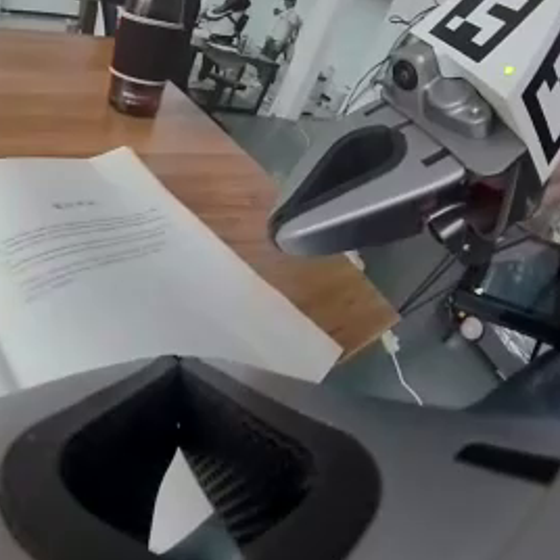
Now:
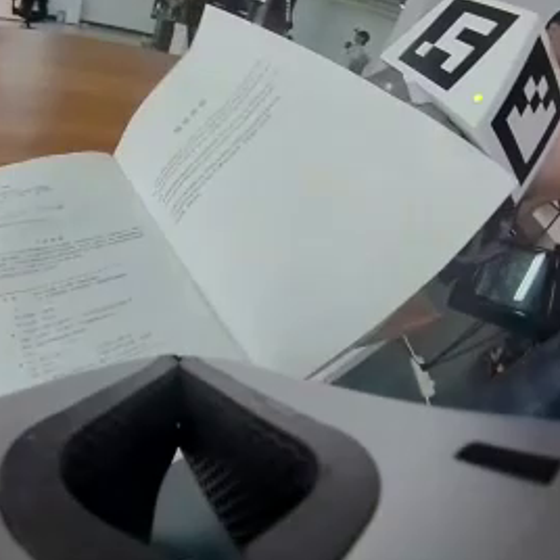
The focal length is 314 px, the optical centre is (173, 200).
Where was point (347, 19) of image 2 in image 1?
out of view
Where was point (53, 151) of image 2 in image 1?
out of view
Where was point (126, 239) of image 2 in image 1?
out of view
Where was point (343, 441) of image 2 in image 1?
on the gripper
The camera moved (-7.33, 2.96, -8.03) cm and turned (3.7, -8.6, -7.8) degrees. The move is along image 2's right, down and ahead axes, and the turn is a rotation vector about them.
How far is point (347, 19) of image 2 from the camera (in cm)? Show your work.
Same point in image 1: out of view, so can't triangulate
Estimated depth ≈ 424.3 cm
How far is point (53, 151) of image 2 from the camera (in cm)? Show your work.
Same point in image 1: out of view, so can't triangulate
Estimated depth ≈ 36.2 cm
